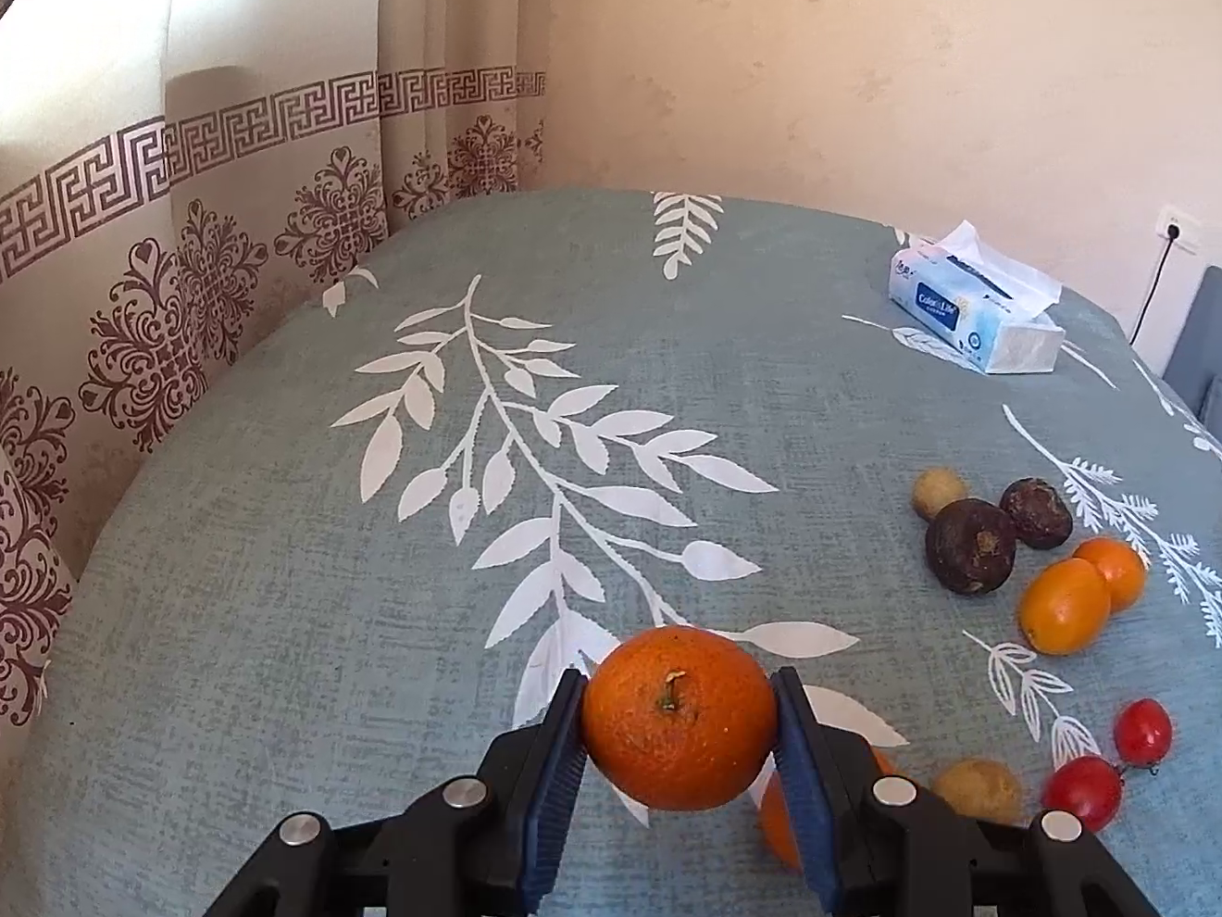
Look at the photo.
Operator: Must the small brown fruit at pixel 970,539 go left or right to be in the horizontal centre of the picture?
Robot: left
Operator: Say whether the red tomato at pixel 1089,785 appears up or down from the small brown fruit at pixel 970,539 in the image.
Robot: down
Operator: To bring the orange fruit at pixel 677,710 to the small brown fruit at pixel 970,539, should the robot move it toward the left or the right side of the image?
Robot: right
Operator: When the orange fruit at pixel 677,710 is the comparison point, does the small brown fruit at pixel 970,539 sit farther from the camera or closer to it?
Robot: farther
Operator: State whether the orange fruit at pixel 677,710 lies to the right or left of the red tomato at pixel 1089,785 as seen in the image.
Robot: left
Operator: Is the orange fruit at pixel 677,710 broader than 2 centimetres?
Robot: yes
